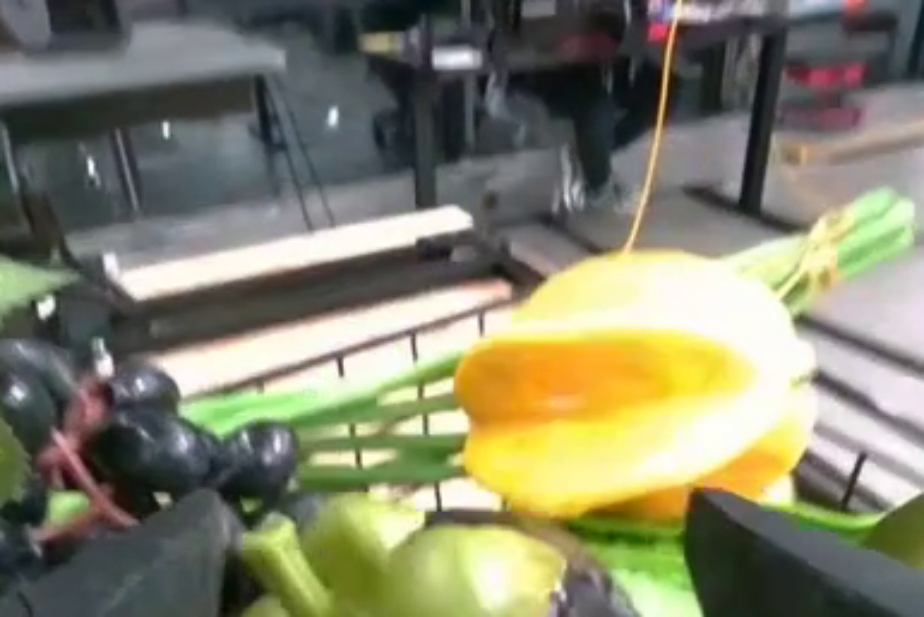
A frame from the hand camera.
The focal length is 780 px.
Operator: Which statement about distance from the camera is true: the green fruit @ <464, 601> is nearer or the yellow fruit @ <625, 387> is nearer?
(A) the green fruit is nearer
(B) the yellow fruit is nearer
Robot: A
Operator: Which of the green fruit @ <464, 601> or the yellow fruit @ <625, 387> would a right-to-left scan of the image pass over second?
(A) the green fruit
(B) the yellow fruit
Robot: A
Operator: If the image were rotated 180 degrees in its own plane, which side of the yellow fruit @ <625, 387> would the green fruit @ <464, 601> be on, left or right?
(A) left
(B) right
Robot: B
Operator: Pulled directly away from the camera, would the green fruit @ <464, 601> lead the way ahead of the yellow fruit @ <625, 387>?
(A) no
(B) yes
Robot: A
